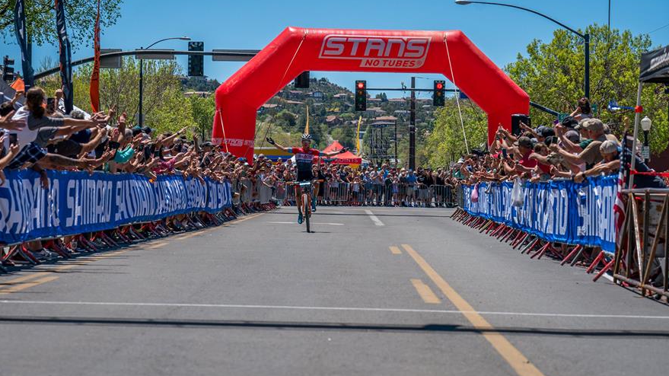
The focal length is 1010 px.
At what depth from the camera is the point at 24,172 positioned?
42.7ft

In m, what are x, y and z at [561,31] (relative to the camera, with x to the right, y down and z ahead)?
(13.21, -9.11, 58.66)

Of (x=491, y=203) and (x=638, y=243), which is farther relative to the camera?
(x=491, y=203)

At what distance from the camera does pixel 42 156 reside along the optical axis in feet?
43.6

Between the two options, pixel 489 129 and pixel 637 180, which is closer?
pixel 637 180

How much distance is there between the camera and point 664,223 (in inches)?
402

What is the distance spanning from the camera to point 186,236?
1979cm

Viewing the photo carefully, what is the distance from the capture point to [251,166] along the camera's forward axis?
35417 millimetres

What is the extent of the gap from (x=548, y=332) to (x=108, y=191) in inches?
425

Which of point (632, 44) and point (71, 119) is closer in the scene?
point (71, 119)

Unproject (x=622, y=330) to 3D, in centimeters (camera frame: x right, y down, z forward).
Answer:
(225, 111, 784)

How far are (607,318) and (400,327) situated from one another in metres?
2.04

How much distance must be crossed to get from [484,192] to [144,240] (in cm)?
1009

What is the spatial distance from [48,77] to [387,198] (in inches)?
1474

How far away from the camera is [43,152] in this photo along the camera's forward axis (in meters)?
13.3

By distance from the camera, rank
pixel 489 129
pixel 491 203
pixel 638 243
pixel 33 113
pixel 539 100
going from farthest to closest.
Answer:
pixel 539 100
pixel 489 129
pixel 491 203
pixel 33 113
pixel 638 243

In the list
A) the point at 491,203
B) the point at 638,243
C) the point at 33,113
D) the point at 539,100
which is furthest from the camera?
the point at 539,100

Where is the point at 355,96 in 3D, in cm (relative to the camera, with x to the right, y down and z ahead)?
(101, -434, 4757)

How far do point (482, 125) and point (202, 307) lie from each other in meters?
68.7

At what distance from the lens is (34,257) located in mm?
12785

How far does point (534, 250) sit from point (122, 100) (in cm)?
5599

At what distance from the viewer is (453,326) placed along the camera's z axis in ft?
25.4

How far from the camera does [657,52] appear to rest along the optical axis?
11.0 metres
